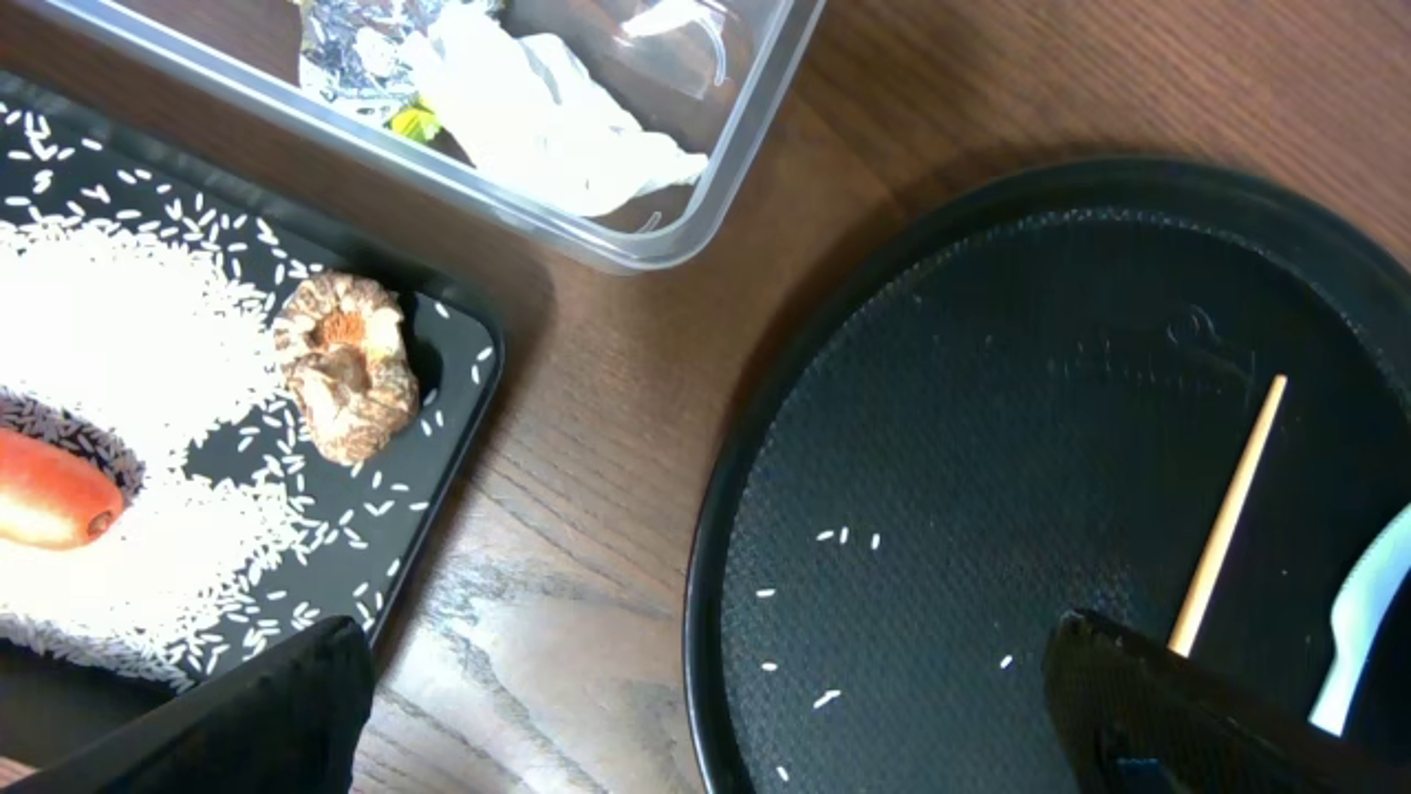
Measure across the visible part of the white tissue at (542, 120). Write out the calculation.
Physical size ≈ 5.1 cm
Edge pixels: (494, 181), (585, 68)
Apparent size = √((585 − 494)² + (181 − 68)²) = 145 px
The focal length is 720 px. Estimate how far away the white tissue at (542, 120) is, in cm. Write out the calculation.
Distance from the camera = focal length × physical size / apparent size = 720 × 5.1 / 145 = 25.3 cm
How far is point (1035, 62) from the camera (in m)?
0.294
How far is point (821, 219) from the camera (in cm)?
28.3
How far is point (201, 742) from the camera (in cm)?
6.4
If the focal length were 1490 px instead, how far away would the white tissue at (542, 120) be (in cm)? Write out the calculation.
Distance from the camera = focal length × physical size / apparent size = 1490 × 5.1 / 145 = 52.4 cm
